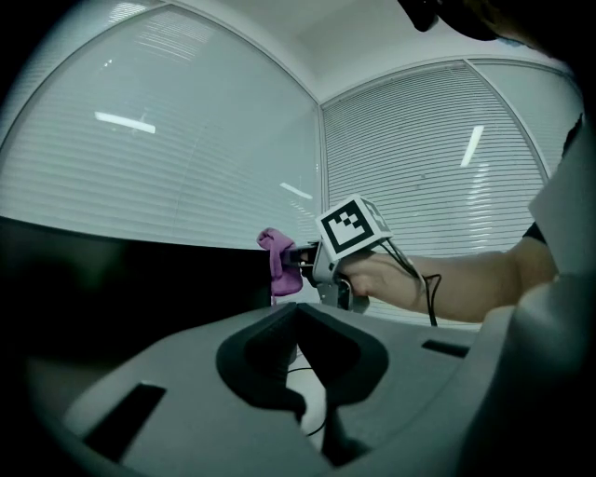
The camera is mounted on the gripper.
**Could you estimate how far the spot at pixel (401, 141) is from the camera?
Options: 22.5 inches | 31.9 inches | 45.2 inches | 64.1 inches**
22.5 inches

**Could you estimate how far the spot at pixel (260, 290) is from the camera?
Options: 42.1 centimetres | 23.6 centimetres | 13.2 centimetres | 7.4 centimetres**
23.6 centimetres

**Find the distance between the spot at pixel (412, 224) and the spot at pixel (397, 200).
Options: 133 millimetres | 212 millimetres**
133 millimetres

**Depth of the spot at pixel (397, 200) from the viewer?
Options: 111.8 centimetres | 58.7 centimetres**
58.7 centimetres

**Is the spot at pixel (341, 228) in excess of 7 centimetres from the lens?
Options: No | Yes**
Yes

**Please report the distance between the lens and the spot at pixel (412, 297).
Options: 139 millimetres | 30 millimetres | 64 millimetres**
139 millimetres

